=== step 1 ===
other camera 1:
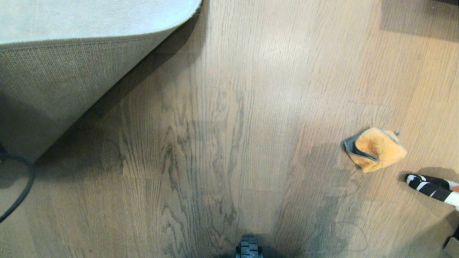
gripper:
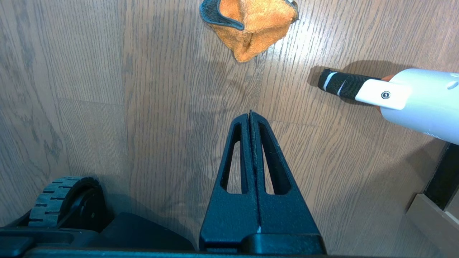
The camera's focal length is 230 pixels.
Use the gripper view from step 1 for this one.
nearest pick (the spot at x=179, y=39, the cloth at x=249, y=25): cloth at x=249, y=25
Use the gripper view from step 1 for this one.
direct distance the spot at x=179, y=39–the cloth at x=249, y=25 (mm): 134
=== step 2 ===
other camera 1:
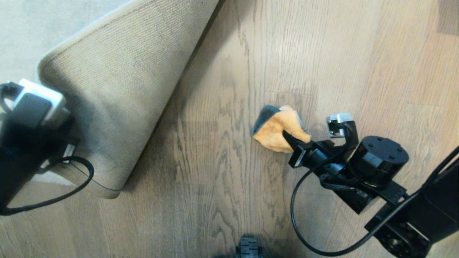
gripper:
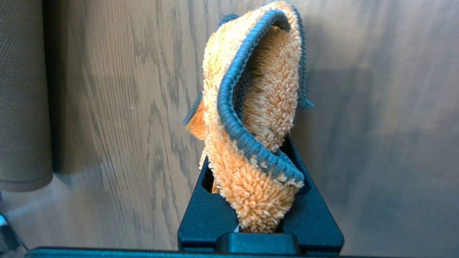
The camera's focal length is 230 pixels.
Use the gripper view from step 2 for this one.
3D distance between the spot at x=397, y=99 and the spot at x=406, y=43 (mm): 32
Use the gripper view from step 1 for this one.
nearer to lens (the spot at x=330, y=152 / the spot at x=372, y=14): spot at x=372, y=14
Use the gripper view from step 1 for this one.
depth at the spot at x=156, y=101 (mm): 432
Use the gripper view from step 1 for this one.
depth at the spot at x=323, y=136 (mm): 439
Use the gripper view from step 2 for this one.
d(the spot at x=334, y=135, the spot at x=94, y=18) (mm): 295
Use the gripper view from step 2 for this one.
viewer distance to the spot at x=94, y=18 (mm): 273
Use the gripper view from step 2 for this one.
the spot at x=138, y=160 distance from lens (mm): 318
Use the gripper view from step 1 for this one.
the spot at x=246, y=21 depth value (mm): 320
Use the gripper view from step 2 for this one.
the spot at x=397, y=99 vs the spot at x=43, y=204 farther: spot at x=43, y=204
